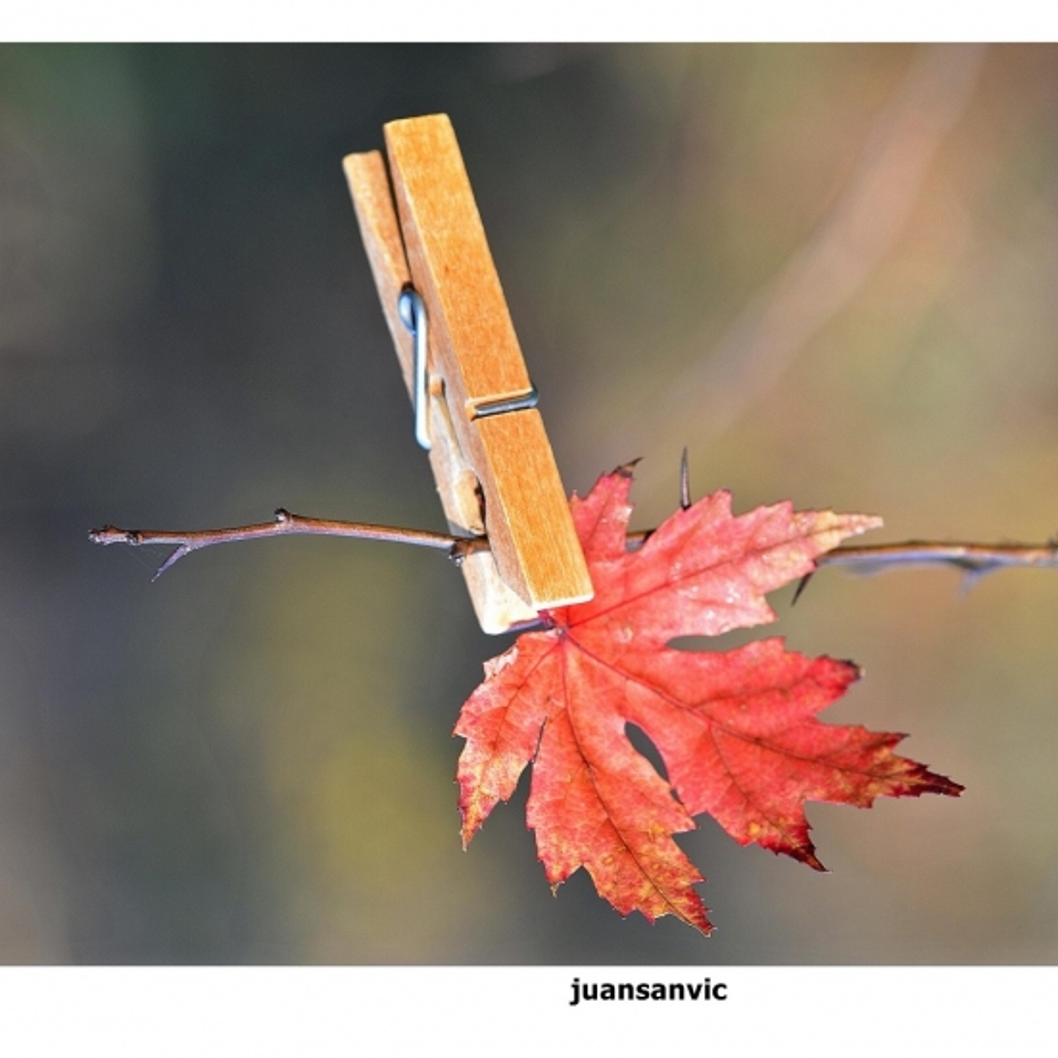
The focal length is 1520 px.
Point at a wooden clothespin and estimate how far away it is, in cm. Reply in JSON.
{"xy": [467, 373], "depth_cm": 20.2}
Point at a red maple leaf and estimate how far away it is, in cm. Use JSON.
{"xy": [676, 703], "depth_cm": 21.4}
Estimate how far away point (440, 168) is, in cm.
20.9
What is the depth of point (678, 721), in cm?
21.4
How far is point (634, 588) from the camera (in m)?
0.212
